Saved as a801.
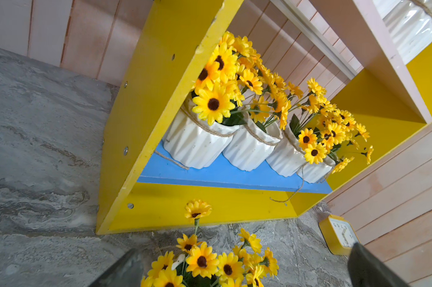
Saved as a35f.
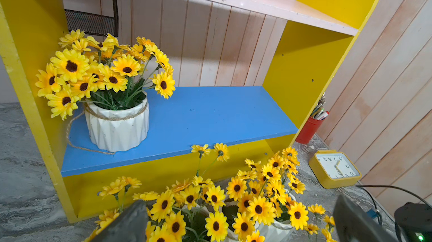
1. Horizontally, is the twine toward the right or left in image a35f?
left
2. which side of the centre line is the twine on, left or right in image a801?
right
